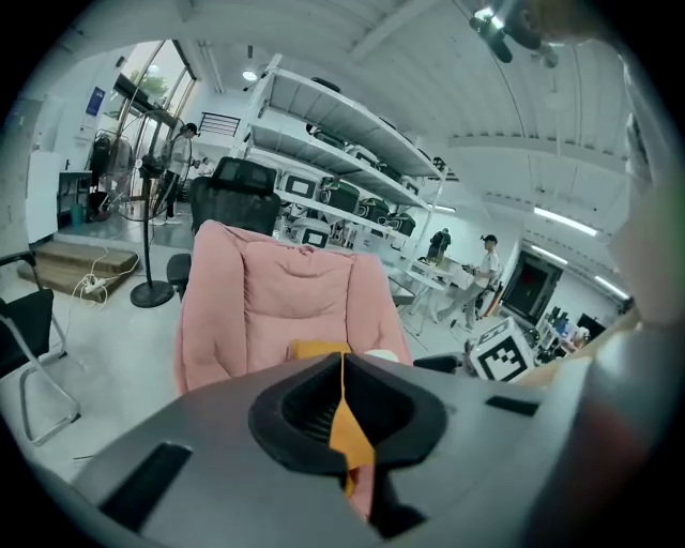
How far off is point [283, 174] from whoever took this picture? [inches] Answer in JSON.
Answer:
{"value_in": 45.6}
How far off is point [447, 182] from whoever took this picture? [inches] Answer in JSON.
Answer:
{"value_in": 148.7}
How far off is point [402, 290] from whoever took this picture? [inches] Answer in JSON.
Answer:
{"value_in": 42.7}
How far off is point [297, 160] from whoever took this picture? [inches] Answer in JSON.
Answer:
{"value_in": 57.1}
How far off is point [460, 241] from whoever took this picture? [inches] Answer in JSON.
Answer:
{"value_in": 169.5}
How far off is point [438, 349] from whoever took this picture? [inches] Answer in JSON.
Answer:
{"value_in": 66.5}
